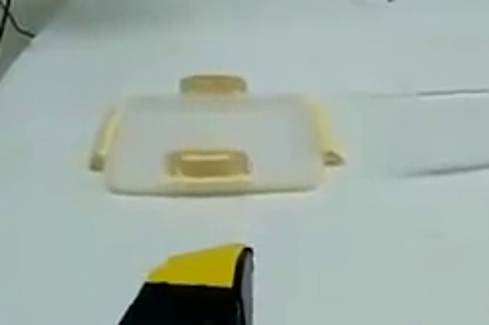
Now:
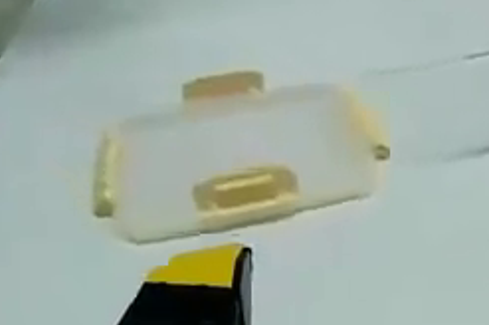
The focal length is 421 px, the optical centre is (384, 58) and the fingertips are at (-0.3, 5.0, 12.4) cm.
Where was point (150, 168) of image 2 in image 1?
[140, 139]
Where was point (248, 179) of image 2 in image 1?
[209, 155]
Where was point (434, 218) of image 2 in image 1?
[367, 219]
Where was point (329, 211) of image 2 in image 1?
[279, 197]
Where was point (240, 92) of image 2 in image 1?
[227, 92]
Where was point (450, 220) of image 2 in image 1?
[381, 224]
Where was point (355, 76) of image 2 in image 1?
[336, 95]
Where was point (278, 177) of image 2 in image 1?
[235, 158]
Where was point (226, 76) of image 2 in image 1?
[216, 77]
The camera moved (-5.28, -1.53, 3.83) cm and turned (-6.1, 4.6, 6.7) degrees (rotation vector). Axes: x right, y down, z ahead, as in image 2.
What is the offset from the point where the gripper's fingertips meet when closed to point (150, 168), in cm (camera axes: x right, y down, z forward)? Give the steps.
Same point in image 1: (140, 139)
Lens distortion: too large to triangulate
Depth ≈ 24.9 cm
Right of the camera ≈ -16.0 cm
Down from the camera ≈ 7.6 cm
Offset = (right, down, depth) − fingertips = (-16.0, 7.6, 24.9) − (-0.3, 5.0, 12.4) = (-15.7, 2.6, 12.5) cm
Is that point where the fingertips would close? no
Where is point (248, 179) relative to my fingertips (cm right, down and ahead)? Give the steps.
Same point in image 1: (209, 155)
Lens distortion: too large to triangulate
Depth ≈ 21.9 cm
Right of the camera ≈ -7.6 cm
Down from the camera ≈ 6.7 cm
Offset = (right, down, depth) − fingertips = (-7.6, 6.7, 21.9) − (-0.3, 5.0, 12.4) = (-7.3, 1.7, 9.5) cm
Is that point where the fingertips would close? no
